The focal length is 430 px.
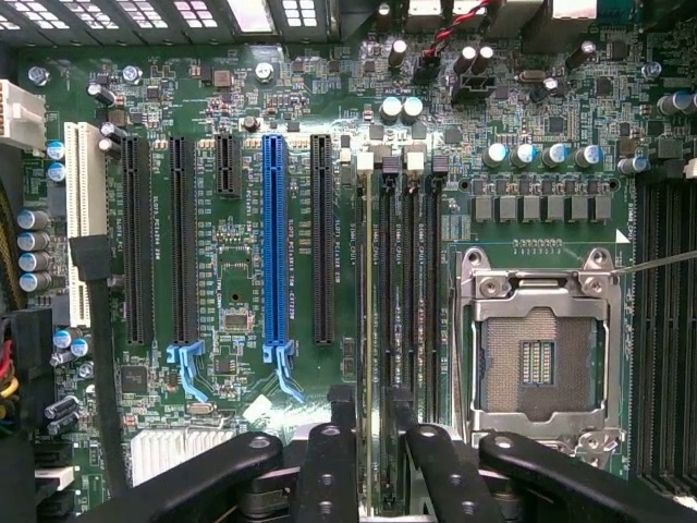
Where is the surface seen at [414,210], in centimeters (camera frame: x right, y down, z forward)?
(2.9, -2.4, 18.7)

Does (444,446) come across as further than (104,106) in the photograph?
No

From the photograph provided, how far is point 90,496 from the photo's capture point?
0.646 feet

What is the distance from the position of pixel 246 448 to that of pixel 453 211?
0.442ft

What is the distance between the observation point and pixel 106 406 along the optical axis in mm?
186

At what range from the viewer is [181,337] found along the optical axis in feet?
0.61

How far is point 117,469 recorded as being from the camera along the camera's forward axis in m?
0.19

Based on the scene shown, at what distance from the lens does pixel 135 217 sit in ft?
0.60

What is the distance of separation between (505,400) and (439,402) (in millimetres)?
29

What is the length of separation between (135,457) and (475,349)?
6.12 inches

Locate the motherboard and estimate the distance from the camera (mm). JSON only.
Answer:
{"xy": [242, 234], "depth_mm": 191}

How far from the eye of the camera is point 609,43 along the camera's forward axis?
188mm

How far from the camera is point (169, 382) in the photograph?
193 mm

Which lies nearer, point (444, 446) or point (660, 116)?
point (444, 446)

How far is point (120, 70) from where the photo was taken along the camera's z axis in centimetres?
18.9

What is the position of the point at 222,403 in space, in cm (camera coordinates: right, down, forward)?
(-5.7, 6.2, 19.5)

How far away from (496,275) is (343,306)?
6.8 cm
